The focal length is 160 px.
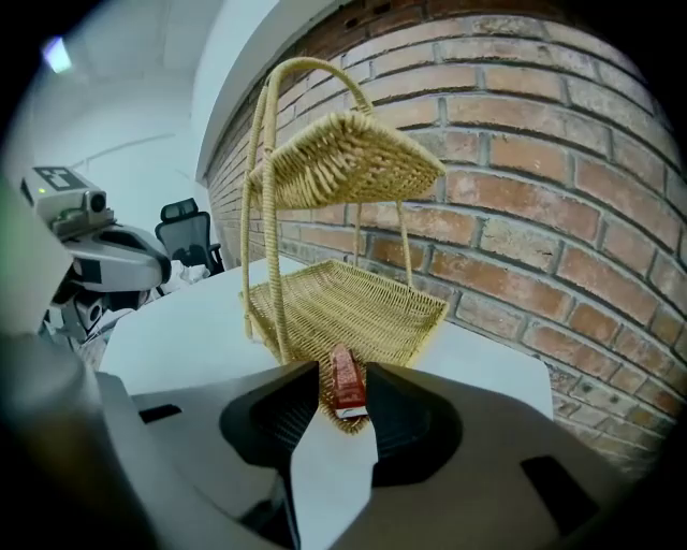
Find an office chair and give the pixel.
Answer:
[188, 242]

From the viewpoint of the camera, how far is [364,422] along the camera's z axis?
10.0 cm

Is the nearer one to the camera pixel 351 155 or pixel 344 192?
pixel 351 155

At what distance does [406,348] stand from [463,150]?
0.901 feet

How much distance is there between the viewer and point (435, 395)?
0.201 ft

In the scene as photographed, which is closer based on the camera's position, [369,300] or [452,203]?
[452,203]

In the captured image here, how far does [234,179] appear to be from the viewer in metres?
0.746

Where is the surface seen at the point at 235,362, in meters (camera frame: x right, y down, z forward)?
(-0.148, 0.110, 0.194)

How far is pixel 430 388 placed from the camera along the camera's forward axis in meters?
0.068

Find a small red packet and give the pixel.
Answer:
(344, 381)

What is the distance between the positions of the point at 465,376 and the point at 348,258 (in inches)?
12.37

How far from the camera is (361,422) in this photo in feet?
0.315

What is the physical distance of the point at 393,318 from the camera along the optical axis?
0.813 feet

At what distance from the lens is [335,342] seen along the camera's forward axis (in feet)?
0.698

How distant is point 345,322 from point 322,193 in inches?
7.78

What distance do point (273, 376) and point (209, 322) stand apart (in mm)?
286

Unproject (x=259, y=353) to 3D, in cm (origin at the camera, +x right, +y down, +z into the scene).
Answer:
(-11.7, 10.1, 21.1)

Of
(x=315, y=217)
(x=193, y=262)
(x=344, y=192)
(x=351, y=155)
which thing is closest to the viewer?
(x=351, y=155)

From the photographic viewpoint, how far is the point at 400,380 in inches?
3.20
